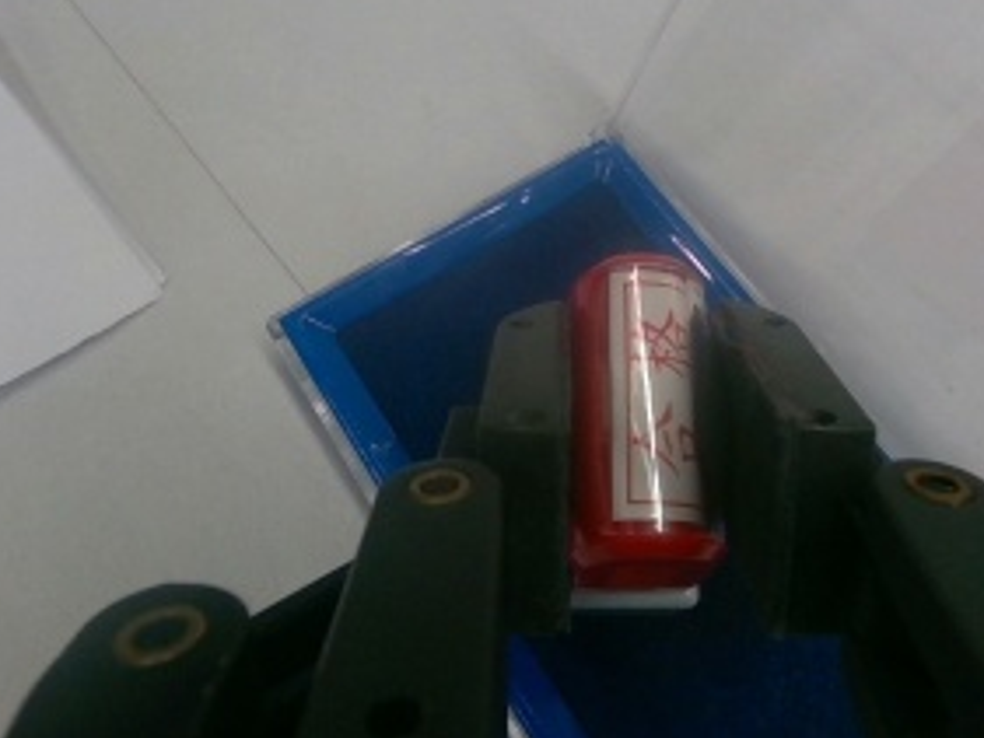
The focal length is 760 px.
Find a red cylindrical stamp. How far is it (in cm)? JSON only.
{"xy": [649, 547], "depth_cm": 8.5}
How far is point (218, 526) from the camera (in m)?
0.150
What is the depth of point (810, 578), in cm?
7.6
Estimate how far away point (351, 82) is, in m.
0.197
